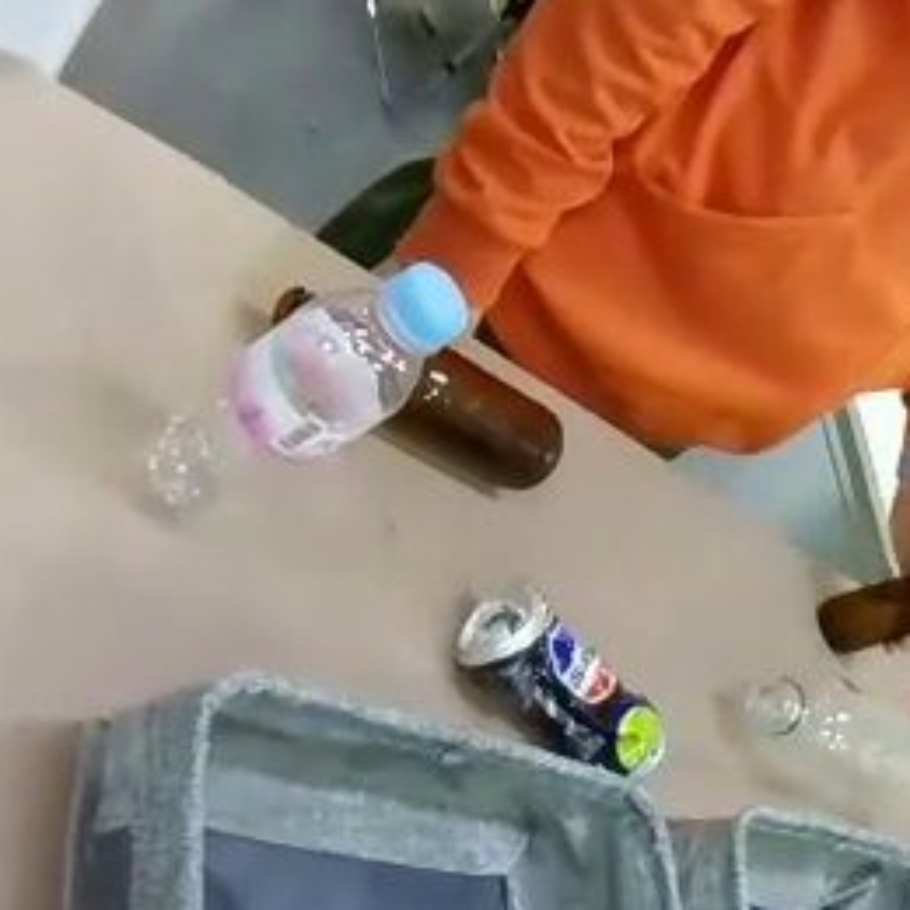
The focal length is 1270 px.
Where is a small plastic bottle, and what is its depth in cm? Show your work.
Position in the image: (337, 362)
Endpoints: (266, 329), (341, 442)
Apparent size = √((341 - 266)² + (442 - 329)²) = 136 px
Real size ≈ 5.4 cm
Distance from the camera = focal length · real size / apparent size = 1270 · 5.4 / 136 = 50.4 cm
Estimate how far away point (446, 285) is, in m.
0.461
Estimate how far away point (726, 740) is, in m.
0.876
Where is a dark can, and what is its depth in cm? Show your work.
Position in the image: (526, 652)
Endpoints: (477, 607), (645, 770)
Apparent size = √((645 - 477)² + (770 - 607)²) = 234 px
Real size ≈ 12.8 cm
Distance from the camera = focal length · real size / apparent size = 1270 · 12.8 / 234 = 69.5 cm
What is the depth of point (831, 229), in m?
0.796
